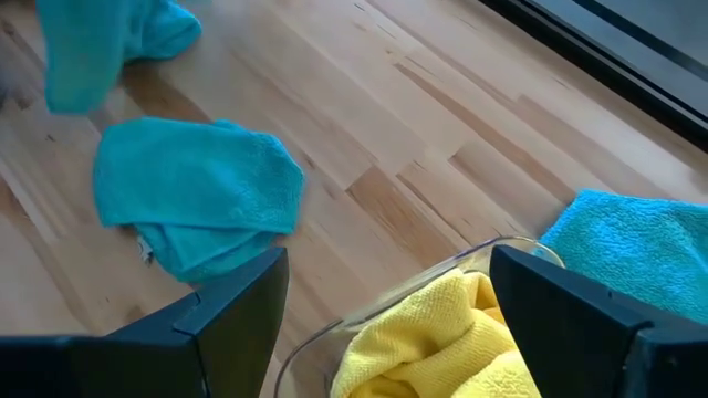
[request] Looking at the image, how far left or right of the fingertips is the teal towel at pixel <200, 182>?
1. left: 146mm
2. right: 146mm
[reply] 1
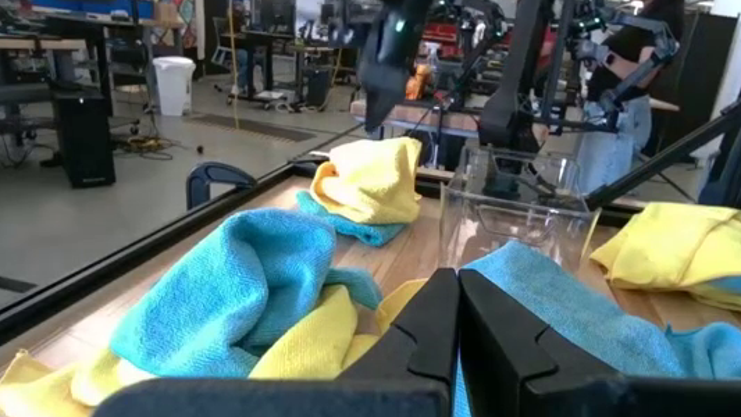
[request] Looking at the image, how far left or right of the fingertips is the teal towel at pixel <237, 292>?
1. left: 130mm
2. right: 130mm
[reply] 1
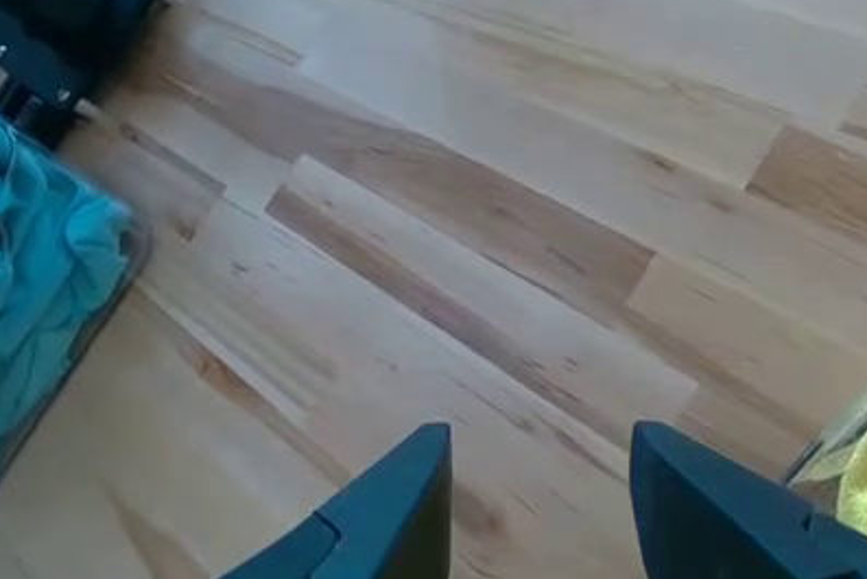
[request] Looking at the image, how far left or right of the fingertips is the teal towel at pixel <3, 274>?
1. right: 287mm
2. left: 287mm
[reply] 2
